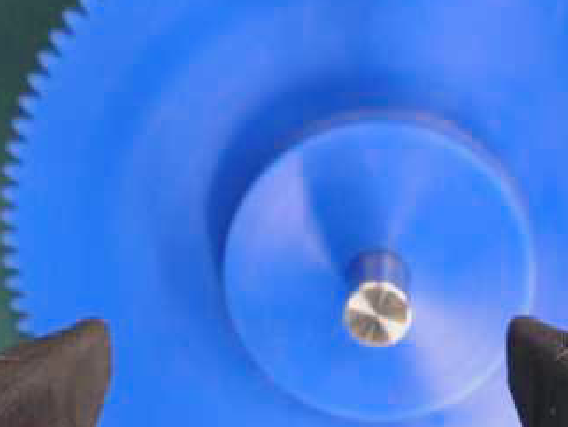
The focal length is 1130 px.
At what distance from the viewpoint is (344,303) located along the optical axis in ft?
0.729

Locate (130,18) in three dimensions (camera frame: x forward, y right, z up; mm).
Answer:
(216, -29, 37)

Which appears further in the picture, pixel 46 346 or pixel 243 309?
pixel 243 309

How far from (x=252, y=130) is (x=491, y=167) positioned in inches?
1.84

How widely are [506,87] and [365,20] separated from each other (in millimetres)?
30

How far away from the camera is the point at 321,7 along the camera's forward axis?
0.702ft

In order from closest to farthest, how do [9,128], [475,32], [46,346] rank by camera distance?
[46,346] < [475,32] < [9,128]

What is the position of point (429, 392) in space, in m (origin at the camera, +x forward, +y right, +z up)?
(0.227, 0.030, -0.036)

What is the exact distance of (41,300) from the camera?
0.236 m

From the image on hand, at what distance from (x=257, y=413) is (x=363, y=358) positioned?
2.8 cm

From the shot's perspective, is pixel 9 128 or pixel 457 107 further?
pixel 9 128

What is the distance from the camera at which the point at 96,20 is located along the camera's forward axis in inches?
8.55

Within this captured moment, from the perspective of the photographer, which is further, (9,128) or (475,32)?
(9,128)

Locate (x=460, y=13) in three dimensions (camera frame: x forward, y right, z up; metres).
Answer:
(0.213, 0.033, 0.038)

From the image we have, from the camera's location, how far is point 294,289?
0.223 m

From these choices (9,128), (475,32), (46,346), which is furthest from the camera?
(9,128)

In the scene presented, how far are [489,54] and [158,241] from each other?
0.247 ft

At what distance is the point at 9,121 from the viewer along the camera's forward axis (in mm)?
284

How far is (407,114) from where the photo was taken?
0.217 m

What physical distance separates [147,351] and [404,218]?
6.2 cm

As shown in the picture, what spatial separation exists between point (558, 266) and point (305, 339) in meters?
0.053

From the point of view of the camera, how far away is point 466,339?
223mm

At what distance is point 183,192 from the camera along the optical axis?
0.226 meters
